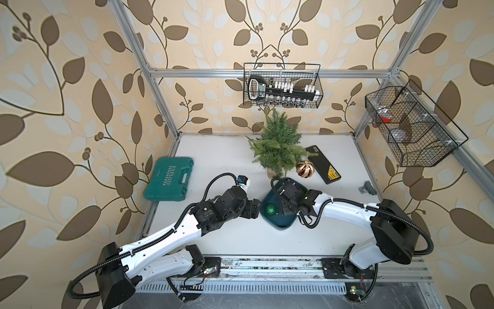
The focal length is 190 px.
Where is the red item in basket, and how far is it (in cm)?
(384, 120), 83.2 cm
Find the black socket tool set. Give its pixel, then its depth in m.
(260, 88), 0.860 m
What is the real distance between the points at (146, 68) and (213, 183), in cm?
66.5
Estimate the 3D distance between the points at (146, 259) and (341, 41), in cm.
105.5
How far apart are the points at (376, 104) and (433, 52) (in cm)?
25.6
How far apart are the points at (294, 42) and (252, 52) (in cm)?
19.3
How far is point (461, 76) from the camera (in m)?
0.64
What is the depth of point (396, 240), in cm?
43.3
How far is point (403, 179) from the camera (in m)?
0.89
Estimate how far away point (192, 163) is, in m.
1.06
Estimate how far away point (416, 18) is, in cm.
77.2
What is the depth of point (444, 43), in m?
0.70
